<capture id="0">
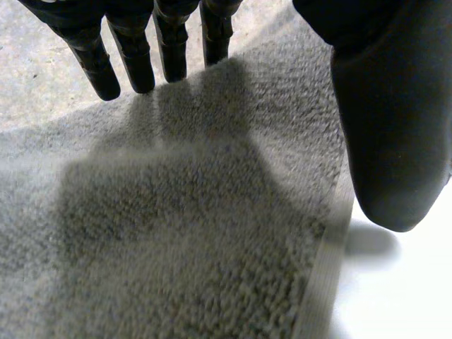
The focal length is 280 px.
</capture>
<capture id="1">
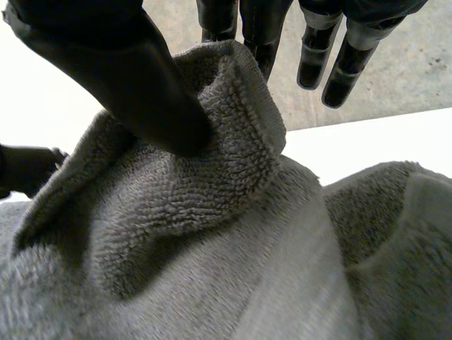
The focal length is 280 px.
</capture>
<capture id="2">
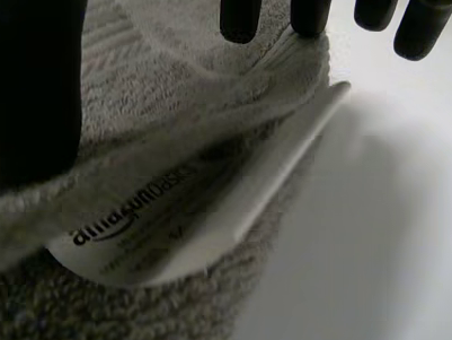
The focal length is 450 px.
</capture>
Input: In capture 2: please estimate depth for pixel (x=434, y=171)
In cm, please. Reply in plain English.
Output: Close to 28.4cm.
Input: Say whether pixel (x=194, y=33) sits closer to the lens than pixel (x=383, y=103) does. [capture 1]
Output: No
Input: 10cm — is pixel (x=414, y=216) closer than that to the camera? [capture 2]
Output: No
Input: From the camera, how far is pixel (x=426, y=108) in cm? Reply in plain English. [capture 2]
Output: Looks like 32.8cm.
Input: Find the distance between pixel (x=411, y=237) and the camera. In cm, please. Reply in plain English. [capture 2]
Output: Roughly 24.3cm.
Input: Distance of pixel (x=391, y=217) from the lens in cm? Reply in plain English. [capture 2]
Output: Roughly 25.0cm from the viewpoint.
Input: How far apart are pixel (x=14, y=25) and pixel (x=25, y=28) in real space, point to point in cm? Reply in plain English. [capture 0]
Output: Close to 1.6cm.
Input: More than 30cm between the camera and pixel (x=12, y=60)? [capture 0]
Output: Yes
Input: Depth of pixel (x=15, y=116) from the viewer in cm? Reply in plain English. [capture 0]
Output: 54.2cm or so.
